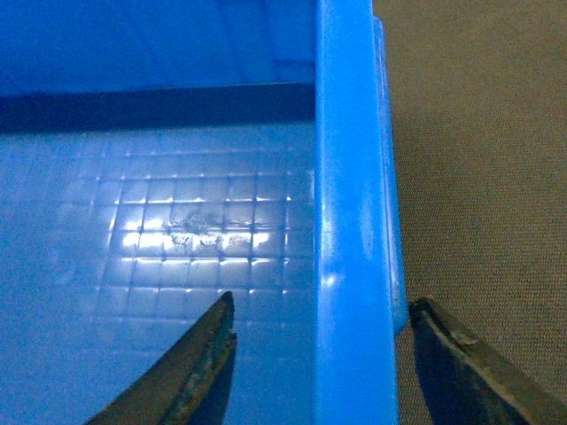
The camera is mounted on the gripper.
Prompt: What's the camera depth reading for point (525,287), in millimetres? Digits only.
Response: 223

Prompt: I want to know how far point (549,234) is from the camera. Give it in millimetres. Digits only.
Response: 234

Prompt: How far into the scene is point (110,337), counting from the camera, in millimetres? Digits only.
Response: 230

